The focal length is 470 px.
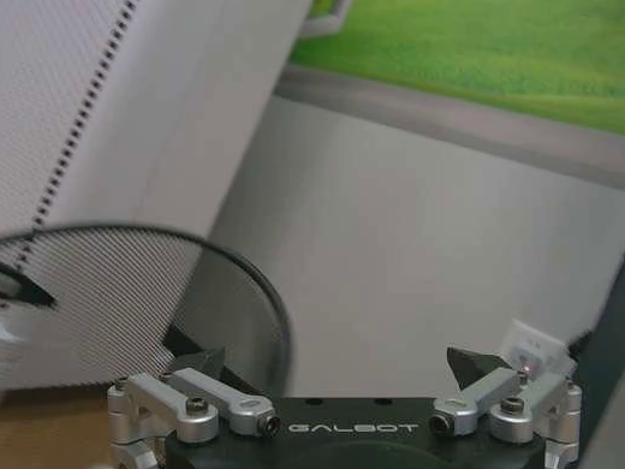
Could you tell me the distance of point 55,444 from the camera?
66.5cm

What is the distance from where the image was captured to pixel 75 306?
67.7 centimetres

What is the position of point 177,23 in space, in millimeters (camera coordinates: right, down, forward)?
(-184, -287, 644)

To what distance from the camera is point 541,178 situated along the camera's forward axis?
0.789 metres

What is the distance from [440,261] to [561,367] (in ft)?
0.845

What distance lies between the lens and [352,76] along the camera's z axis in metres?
1.039

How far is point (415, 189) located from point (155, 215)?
478 millimetres

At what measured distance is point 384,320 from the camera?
2.878ft

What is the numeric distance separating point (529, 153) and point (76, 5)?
0.745 meters

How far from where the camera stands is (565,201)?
761 millimetres

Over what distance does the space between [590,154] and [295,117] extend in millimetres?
617

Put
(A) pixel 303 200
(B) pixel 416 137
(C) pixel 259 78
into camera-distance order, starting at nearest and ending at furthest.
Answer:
(C) pixel 259 78 → (B) pixel 416 137 → (A) pixel 303 200

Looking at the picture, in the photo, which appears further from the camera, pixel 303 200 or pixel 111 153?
pixel 303 200

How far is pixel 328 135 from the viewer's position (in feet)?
3.414

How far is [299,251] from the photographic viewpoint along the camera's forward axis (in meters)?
1.014

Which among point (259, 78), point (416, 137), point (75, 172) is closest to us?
point (75, 172)

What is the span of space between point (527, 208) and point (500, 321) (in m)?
0.196

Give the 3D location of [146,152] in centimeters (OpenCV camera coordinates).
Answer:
(-24.0, -11.8, 67.7)

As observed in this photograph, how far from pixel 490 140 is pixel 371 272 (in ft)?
1.071

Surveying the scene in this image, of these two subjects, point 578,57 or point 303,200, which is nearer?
point 578,57

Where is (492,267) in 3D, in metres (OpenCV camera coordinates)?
(0.307, 0.057, 0.798)

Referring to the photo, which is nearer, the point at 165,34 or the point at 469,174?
the point at 165,34

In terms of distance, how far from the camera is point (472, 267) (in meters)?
0.815
